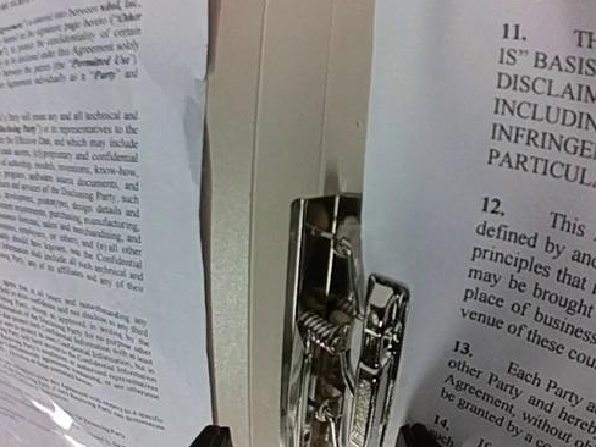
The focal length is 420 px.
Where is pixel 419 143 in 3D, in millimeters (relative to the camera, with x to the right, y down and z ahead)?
(24, -16, 80)

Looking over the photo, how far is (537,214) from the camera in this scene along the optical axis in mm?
65

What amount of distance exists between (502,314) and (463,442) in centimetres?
3.4

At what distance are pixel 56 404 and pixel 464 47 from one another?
20.7 cm

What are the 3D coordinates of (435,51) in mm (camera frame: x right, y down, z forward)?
(26, -33, 74)

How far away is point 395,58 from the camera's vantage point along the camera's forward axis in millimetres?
80

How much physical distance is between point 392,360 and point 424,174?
4.3cm

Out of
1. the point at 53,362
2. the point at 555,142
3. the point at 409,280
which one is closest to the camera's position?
the point at 555,142

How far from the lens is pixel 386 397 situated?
94 millimetres

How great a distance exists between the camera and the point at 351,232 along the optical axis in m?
0.094

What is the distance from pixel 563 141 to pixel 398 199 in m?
0.035

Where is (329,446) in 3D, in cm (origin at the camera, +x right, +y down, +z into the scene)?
(0.8, 6.3, 10.8)

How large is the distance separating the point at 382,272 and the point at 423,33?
51mm

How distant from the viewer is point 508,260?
7.0 cm

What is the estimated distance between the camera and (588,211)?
5.9 centimetres

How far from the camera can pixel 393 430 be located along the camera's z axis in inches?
3.76

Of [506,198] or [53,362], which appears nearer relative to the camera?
[506,198]

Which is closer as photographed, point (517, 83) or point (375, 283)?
point (517, 83)

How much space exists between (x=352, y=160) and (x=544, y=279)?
0.046 meters

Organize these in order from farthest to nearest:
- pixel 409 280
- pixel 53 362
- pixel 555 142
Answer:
1. pixel 53 362
2. pixel 409 280
3. pixel 555 142

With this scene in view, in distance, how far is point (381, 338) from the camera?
0.302 feet

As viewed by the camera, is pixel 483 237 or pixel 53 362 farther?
pixel 53 362

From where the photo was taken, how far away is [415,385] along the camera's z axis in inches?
3.46
